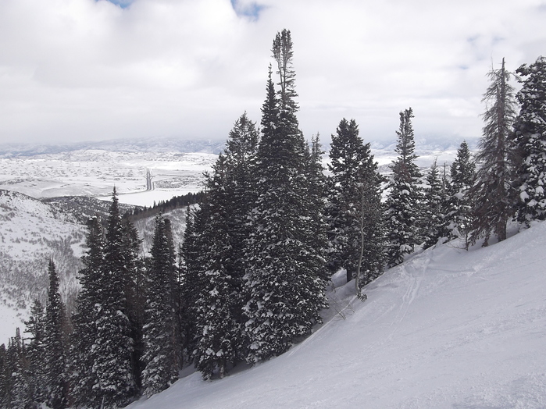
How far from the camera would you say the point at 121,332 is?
98.0 feet

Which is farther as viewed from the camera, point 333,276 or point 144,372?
point 333,276

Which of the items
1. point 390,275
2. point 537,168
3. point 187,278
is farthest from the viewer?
point 187,278

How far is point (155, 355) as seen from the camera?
97.0ft

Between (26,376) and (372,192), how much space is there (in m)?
53.4

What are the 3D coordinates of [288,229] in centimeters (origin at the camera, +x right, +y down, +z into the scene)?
(109, 171, 2401)

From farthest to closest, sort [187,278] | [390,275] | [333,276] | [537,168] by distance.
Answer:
[333,276]
[187,278]
[390,275]
[537,168]

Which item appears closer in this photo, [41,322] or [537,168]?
[537,168]

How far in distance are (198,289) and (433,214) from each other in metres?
28.8

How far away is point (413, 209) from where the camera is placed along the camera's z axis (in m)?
30.5

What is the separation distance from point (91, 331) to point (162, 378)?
740cm

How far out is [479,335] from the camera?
12.6m

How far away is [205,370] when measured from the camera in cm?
2541

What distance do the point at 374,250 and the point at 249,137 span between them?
18809mm

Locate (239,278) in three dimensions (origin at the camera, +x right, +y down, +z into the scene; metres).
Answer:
(-2.61, 5.76, 27.13)

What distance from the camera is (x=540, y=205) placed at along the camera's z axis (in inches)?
948

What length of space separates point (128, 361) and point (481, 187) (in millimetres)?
31971

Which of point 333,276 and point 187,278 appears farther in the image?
point 333,276

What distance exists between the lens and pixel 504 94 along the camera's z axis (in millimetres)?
23300

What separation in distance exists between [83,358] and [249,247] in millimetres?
19986

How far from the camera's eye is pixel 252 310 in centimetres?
2404

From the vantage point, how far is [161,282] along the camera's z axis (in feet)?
99.4

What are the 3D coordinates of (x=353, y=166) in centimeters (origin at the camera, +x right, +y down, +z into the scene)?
(714, -336, 3056)
